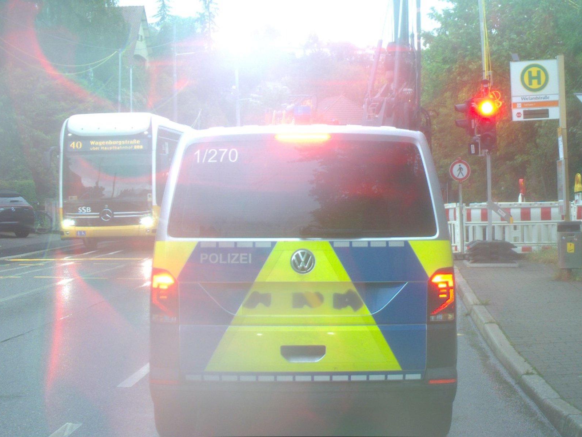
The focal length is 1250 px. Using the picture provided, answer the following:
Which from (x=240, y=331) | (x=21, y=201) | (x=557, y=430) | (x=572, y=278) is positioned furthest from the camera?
(x=21, y=201)

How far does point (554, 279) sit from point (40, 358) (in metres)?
10.3

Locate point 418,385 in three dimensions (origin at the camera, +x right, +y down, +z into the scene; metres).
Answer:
(0.72, 0.93, 7.02)

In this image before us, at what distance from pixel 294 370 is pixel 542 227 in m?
17.7

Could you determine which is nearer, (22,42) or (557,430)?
(557,430)

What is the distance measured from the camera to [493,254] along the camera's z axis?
72.7 ft

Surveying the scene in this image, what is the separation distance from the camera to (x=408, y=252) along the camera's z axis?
7006 millimetres

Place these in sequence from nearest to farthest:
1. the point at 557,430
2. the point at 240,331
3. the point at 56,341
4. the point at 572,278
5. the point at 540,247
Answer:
the point at 240,331, the point at 557,430, the point at 56,341, the point at 572,278, the point at 540,247

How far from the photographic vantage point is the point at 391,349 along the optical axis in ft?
22.9

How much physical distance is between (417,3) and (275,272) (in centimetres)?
5232

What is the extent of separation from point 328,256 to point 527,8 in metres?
26.7

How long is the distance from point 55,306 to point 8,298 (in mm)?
1179

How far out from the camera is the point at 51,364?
11.3m

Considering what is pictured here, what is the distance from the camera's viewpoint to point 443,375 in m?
6.99

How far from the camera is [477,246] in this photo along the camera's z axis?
22.5 m

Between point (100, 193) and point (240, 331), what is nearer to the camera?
point (240, 331)

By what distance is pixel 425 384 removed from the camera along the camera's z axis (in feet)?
23.0

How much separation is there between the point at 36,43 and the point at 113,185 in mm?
16346

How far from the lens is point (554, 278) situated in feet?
63.9

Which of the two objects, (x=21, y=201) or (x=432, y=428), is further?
(x=21, y=201)

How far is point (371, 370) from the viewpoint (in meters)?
6.98

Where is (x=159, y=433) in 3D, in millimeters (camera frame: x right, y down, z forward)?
(-801, 1298, 7595)

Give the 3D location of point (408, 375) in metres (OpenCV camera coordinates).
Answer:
(0.66, 0.88, 7.01)
